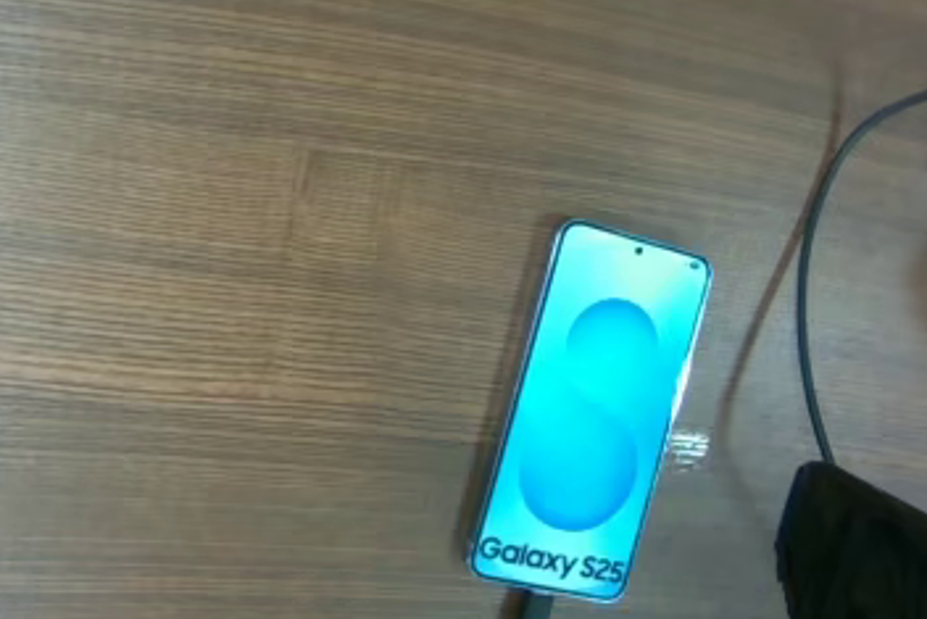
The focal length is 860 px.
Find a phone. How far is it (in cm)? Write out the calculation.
Position in the image: (620, 312)
Opposite edges: (543, 588), (639, 240)
Apparent size = √((639 - 543)² + (588 - 240)²) = 361 px
Physical size ≈ 14.4 cm
Distance = focal length · physical size / apparent size = 860 · 14.4 / 361 = 34.3 cm
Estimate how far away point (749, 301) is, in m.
0.366
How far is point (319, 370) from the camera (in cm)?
32.3
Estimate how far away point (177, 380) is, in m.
0.311
